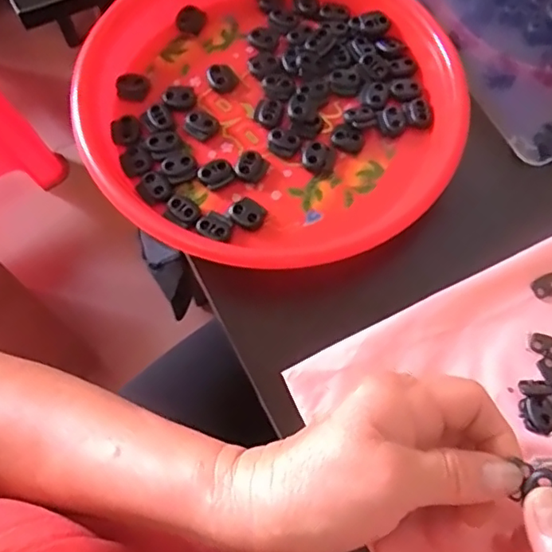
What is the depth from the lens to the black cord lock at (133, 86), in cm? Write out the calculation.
Opposite edges: (115, 87), (150, 87)
Real size parallel to the image plane: about 2.3 cm
Size in the image = 150 - 115 = 35 px
Focal length: about 570 px
Depth = focal length * real size / size in the image = 570 * 2.3 / 35 = 37.5 cm
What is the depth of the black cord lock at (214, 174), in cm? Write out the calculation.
Opposite edges: (202, 183), (231, 165)
Real size parallel to the image plane: about 2.2 cm
Size in the image = sqrt((231 - 202)^2 + (183 - 165)^2) = 34 px
Depth = focal length * real size / size in the image = 570 * 2.2 / 34 = 36.9 cm
